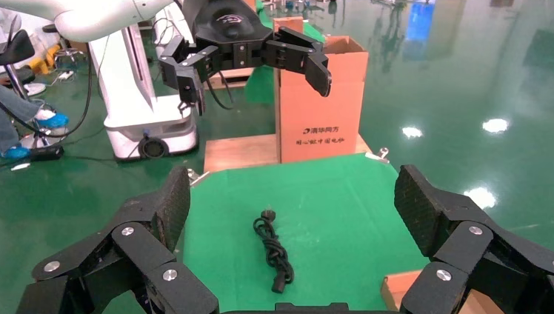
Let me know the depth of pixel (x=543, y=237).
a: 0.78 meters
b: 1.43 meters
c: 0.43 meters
b
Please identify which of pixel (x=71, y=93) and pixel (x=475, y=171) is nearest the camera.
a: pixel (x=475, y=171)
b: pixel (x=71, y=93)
a
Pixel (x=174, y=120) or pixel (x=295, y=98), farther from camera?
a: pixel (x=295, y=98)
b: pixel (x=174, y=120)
b
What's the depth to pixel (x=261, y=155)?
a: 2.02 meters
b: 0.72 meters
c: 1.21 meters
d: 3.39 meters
a
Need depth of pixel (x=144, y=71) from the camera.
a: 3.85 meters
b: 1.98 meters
b
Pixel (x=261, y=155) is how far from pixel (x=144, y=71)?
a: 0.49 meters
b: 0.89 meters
b
